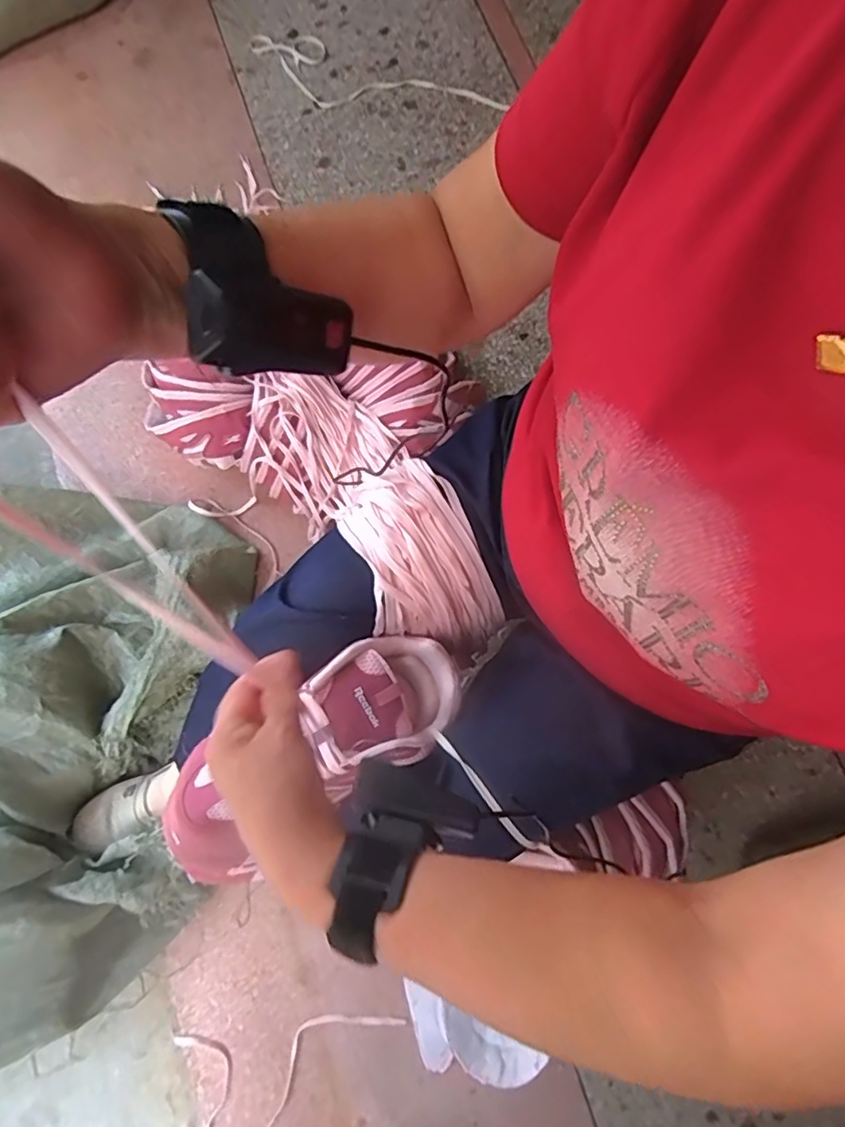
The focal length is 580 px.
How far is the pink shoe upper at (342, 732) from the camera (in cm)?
48.7
